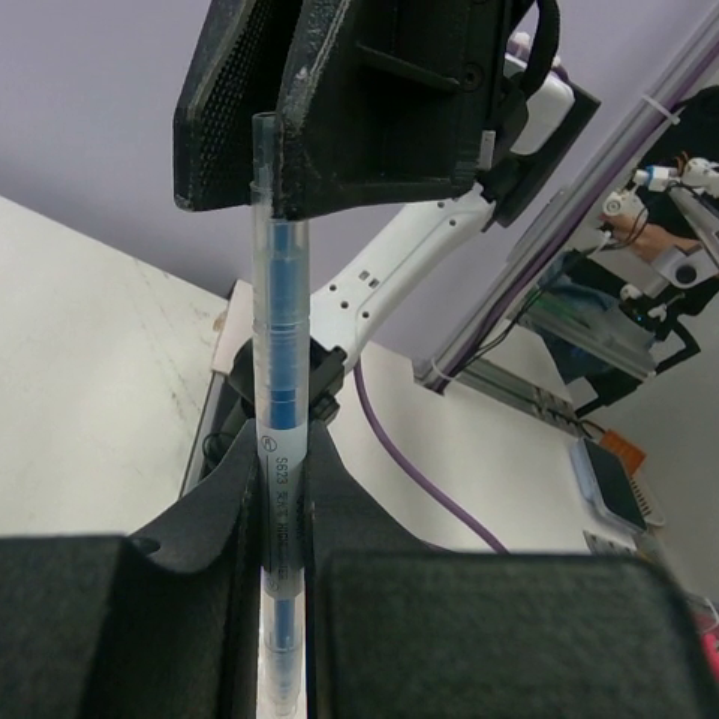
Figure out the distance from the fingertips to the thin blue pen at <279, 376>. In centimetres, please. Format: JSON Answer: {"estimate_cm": 4.7}
